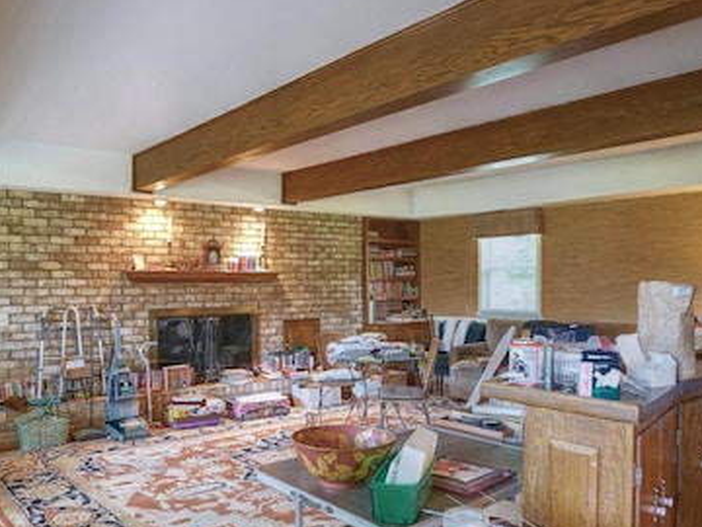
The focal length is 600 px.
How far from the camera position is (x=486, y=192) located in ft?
24.3

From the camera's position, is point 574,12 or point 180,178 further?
point 180,178

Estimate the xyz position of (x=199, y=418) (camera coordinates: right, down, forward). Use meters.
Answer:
(-1.50, 1.55, 5.99)

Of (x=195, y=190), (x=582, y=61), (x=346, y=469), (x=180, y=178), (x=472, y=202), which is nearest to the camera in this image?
(x=346, y=469)

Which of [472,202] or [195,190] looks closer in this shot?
[195,190]

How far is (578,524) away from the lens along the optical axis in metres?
1.81

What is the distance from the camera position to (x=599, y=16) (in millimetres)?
2162

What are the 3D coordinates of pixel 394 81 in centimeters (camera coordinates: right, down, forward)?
(22, -89, 298)

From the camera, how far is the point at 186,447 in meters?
5.15

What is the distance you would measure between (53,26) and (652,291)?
9.26 feet

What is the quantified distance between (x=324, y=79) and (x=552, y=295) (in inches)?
189

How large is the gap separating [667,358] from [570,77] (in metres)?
2.26

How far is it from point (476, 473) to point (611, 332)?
17.0ft

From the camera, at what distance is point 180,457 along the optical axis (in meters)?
4.84

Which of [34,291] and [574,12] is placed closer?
[574,12]

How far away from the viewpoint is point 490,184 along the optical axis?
24.1 feet

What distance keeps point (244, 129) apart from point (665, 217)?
4561 mm

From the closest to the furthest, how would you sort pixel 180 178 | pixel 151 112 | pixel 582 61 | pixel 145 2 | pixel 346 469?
pixel 346 469
pixel 145 2
pixel 582 61
pixel 151 112
pixel 180 178

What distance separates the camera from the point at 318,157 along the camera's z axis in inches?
239

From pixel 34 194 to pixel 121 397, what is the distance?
207 centimetres

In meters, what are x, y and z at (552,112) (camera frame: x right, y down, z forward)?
(1.47, -1.09, 4.35)

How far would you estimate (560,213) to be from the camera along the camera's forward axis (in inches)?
281

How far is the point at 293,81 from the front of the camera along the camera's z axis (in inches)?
143
